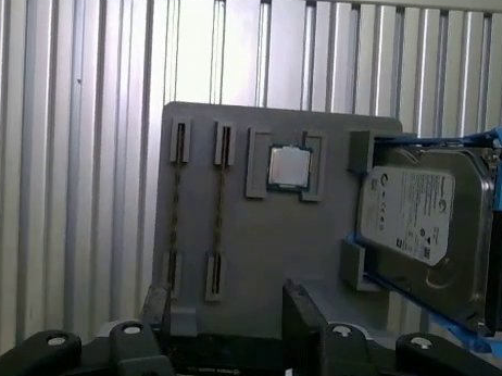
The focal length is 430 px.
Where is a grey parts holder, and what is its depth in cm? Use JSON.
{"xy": [278, 234], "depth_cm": 36.4}
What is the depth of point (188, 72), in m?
0.364
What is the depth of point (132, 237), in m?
0.366
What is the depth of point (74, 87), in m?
0.361
